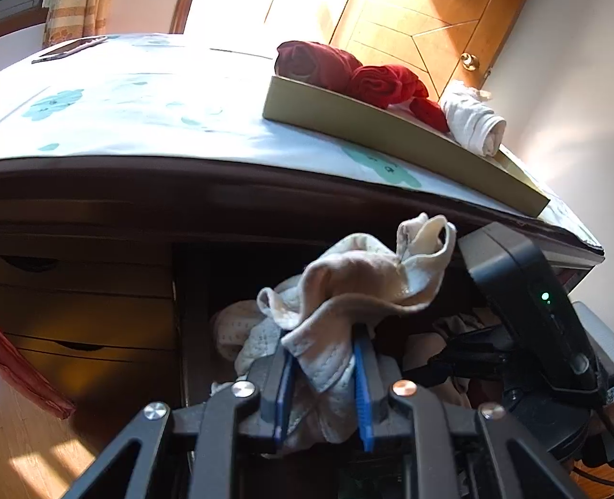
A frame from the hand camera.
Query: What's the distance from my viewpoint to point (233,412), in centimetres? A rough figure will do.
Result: Point (233,412) is at a depth of 6cm.
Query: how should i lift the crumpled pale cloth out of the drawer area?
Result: pinch a thick fold firmly and lift slowly so it doesn't snag on the edges.
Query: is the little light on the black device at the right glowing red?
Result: no, the little light on it is green.
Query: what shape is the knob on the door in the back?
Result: round
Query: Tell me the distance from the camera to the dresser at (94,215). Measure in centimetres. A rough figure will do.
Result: Seen from the camera, the dresser at (94,215) lies at a depth of 11cm.
